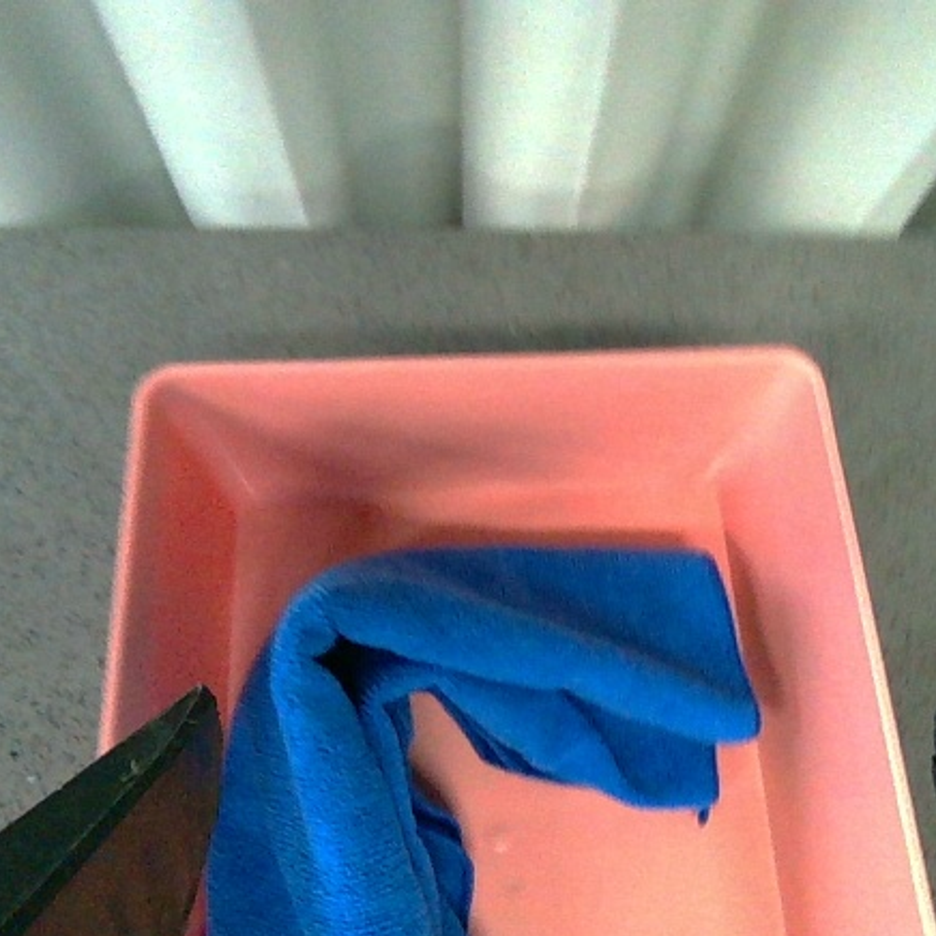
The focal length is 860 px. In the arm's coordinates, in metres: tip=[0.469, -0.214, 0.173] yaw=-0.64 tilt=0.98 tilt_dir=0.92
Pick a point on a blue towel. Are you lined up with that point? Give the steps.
Blue towel: pixel (331, 806)
Spot straight below the gripper: (492, 873)
Gap right in the image ~ -0.055 m
Gap up in the image ~ 0.013 m
Image right, in the arm's axes = (cos(yaw), sin(yaw)) = (cos(-0.64), sin(-0.64)) = (0.802, -0.597)
Image up, in the arm's axes = (-sin(yaw), cos(yaw)) = (0.597, 0.802)
Move = gap right * image right + gap up * image up = -0.055 * (0.802, -0.597) + 0.013 * (0.597, 0.802) = (-0.036, 0.043) m
Goal = tip + move = (0.469, -0.214) + (-0.036, 0.043) = (0.433, -0.171) m
Length of the move = sqrt((-0.036)**2 + 0.043**2) = 0.056 m
Lined up (within 0.02 m)? 0.056 >= 0.02, so no
